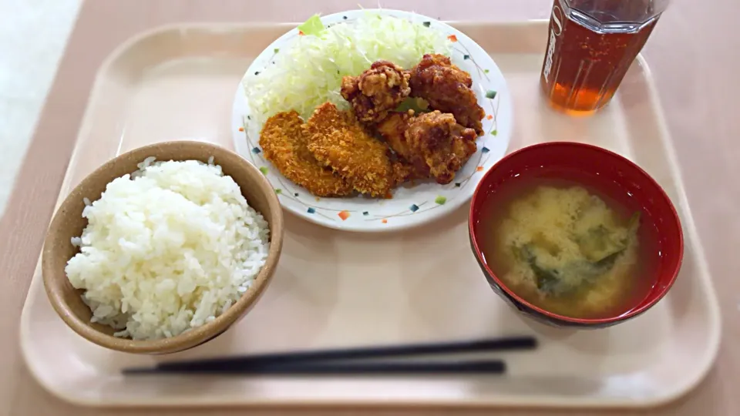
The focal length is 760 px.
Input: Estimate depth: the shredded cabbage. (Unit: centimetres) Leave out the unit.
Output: 52.2
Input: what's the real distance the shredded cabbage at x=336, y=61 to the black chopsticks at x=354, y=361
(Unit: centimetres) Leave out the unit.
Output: 21.0
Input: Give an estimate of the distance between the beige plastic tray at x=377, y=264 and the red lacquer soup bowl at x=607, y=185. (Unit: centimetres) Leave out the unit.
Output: 14.3
